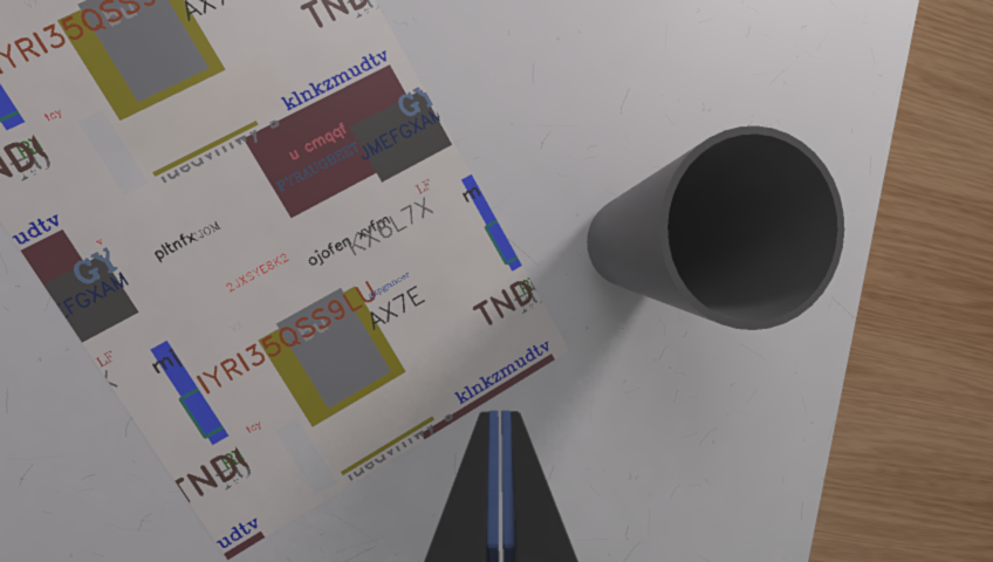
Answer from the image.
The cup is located 17 centimetres from the end effector's fingertips.
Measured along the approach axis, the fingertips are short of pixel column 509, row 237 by 16 centimetres.
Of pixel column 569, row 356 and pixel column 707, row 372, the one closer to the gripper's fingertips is pixel column 569, row 356.
